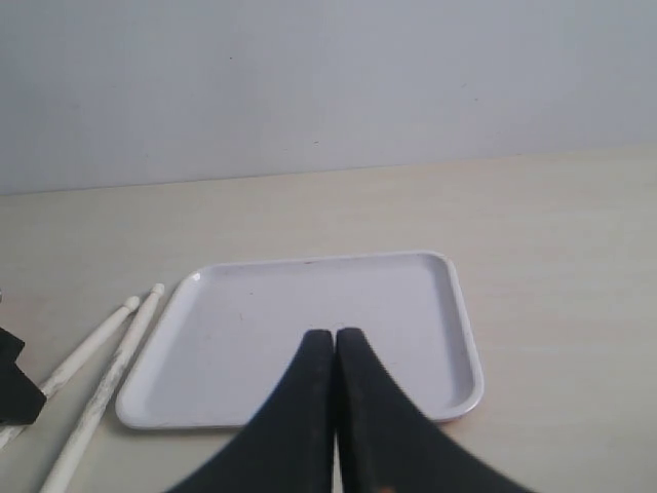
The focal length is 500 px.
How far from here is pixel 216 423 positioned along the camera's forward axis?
0.35 m

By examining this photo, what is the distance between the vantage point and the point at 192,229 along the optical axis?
0.61 meters

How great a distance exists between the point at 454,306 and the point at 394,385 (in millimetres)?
344

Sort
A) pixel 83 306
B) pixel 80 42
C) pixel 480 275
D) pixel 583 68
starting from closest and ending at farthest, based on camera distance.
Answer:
pixel 480 275 → pixel 83 306 → pixel 583 68 → pixel 80 42

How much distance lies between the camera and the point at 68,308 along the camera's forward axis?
0.50 meters

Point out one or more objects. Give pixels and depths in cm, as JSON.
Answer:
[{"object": "tray", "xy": [257, 309], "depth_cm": 45.2}]

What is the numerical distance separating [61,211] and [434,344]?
0.57 m

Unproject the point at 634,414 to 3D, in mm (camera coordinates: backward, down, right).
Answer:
(-318, 117, 192)

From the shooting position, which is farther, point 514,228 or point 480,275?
point 514,228

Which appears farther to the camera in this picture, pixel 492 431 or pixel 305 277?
pixel 305 277

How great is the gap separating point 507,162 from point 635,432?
0.41 meters

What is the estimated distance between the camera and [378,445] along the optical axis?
0.07m

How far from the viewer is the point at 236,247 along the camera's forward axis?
56.2 cm

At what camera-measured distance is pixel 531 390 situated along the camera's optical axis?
1.124ft

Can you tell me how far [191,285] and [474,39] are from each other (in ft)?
1.39

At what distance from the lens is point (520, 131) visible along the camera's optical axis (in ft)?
2.16

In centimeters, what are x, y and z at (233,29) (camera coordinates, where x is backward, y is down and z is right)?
(-62.4, -24.2, -11.4)

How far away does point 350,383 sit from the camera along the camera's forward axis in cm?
9.1
